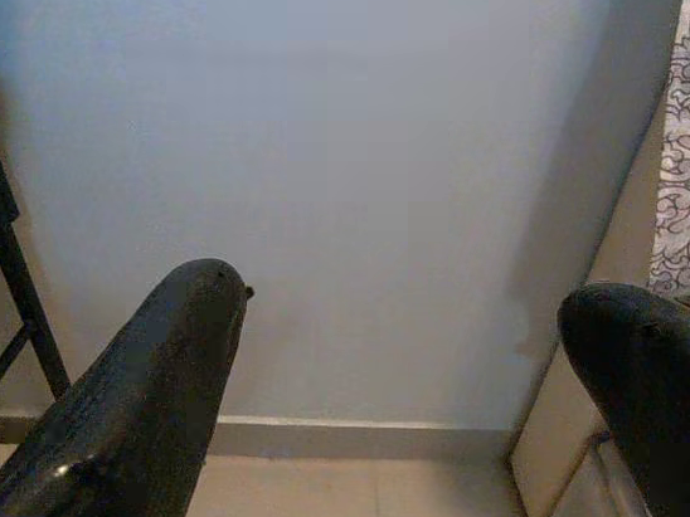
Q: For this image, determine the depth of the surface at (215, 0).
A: around 19.3 inches
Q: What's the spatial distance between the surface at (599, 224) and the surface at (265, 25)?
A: around 17.9 inches
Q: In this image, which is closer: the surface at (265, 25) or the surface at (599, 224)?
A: the surface at (265, 25)
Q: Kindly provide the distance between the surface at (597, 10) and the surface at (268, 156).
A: around 14.6 inches
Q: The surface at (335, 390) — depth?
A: around 32.2 inches
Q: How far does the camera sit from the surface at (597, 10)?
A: around 18.9 inches
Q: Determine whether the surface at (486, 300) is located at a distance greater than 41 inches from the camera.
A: no
